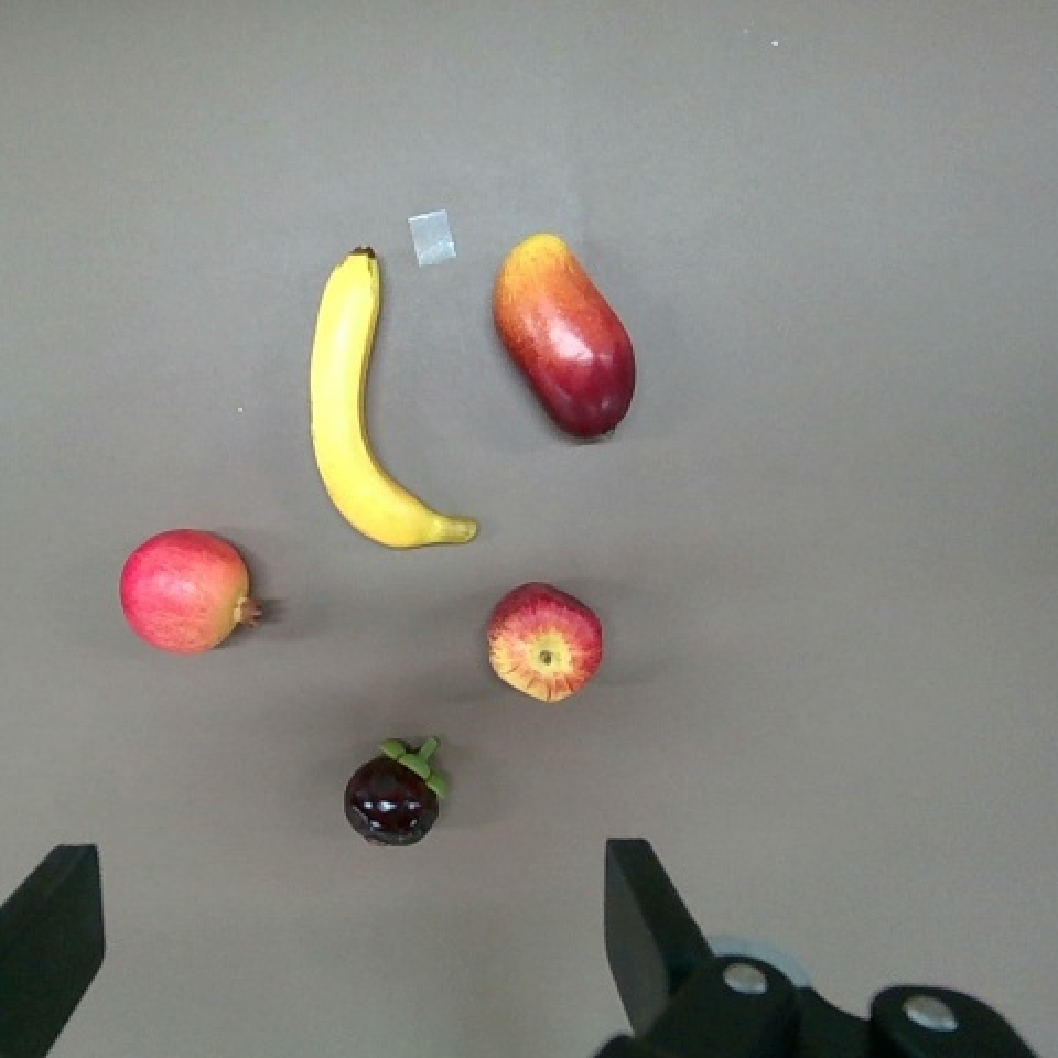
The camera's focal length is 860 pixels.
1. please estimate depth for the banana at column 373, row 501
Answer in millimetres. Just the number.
530
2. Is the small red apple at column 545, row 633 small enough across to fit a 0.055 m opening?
no
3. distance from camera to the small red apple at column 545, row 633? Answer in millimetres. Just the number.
507
